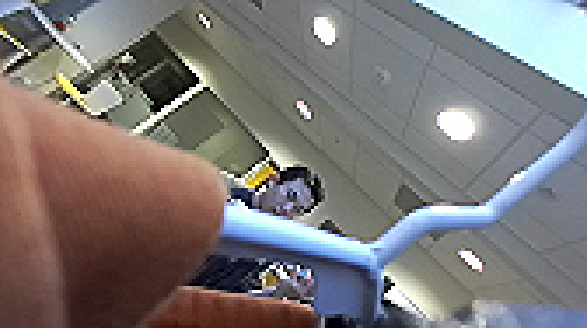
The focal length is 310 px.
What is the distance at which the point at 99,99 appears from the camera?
319.3 centimetres

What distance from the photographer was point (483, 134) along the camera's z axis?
1.831m

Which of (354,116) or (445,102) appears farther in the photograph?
(354,116)

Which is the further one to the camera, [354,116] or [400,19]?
[354,116]

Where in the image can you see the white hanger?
(351,263)

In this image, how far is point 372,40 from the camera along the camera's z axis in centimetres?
208.1

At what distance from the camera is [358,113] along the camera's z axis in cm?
268.1

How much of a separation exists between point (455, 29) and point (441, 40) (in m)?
0.104

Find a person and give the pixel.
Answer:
(291,193)

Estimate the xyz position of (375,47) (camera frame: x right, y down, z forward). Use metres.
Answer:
(0.576, -0.838, 2.086)

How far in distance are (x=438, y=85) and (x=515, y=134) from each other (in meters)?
0.493

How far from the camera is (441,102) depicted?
194.0cm

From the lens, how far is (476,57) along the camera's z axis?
1582 mm

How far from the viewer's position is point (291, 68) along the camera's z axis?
296.5cm

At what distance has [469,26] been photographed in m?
1.530

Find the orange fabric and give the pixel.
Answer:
(89, 218)

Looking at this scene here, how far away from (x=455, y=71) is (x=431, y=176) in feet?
3.010

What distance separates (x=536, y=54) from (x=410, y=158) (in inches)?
45.81

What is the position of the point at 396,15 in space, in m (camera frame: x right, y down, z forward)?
(0.619, -0.906, 1.800)
